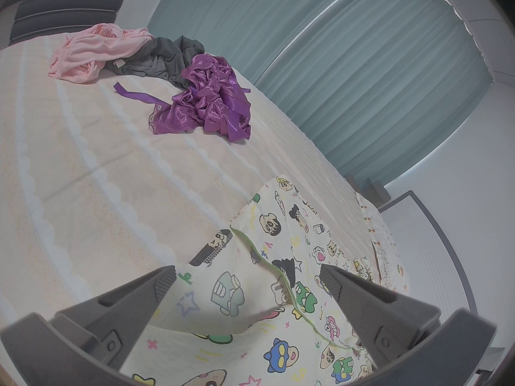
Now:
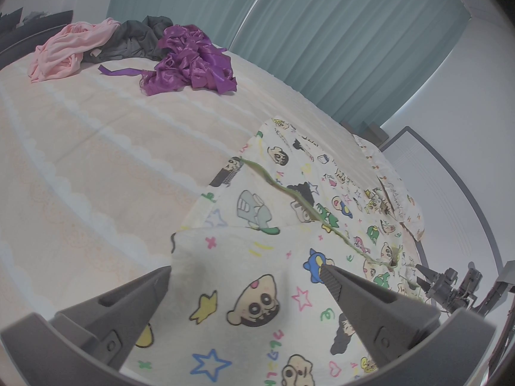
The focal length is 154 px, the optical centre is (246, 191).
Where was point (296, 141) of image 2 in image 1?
[294, 207]
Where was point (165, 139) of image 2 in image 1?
[156, 197]
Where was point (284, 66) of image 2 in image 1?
[303, 111]
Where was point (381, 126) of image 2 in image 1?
[385, 186]
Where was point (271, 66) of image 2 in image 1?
[291, 109]
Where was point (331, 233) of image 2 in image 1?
[300, 319]
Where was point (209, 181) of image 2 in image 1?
[190, 258]
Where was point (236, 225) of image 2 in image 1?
[206, 309]
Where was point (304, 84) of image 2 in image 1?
[318, 132]
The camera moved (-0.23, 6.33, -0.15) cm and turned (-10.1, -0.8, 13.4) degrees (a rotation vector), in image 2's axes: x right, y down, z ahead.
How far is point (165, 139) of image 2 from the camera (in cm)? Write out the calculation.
Same point in image 1: (156, 197)
Lens distortion: too large to triangulate
Estimated depth ≈ 16.2 cm
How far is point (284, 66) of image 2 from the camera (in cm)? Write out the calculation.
Same point in image 1: (303, 111)
Lens distortion: too large to triangulate
Estimated depth ≈ 107.1 cm
